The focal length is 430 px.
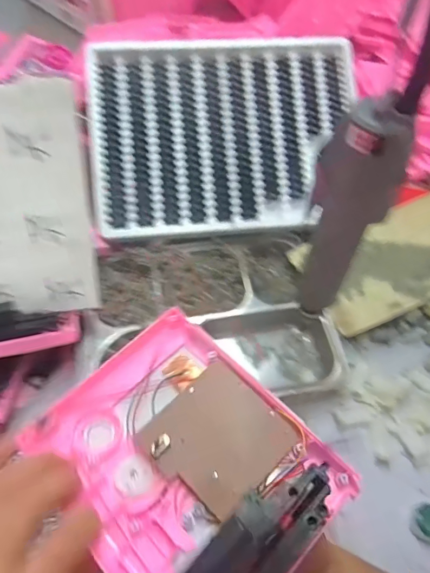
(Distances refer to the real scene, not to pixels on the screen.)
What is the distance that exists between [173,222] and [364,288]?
0.248 m

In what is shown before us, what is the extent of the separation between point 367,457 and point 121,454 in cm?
29.8

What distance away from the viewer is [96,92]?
0.549 metres

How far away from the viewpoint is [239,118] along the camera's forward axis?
57.1 cm

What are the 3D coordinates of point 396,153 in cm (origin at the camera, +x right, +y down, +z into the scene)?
(9.5, -6.9, 22.6)

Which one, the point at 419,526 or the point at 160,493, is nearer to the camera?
the point at 160,493

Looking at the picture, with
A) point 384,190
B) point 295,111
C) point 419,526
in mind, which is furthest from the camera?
point 295,111

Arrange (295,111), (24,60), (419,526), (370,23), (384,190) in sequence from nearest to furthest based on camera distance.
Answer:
1. (384,190)
2. (419,526)
3. (295,111)
4. (24,60)
5. (370,23)

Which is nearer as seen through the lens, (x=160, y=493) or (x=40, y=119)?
(x=160, y=493)

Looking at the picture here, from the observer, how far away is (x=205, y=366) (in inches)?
11.69

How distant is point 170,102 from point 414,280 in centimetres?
38.1

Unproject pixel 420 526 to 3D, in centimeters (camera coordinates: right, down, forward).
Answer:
(19.6, 22.8, 41.4)

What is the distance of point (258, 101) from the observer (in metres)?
0.574

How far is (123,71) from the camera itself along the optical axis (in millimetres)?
558

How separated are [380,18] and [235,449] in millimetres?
785

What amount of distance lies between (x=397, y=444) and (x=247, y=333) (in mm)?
201

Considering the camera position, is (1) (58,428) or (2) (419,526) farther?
(2) (419,526)

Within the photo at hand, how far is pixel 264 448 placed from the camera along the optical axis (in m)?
0.274

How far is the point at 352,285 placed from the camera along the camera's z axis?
0.528 m

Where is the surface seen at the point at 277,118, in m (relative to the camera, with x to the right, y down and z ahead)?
(0.082, -0.221, 0.574)

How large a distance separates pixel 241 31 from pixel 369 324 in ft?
1.726

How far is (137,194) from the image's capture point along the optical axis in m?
0.549

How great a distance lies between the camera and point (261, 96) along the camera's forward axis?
0.575 m
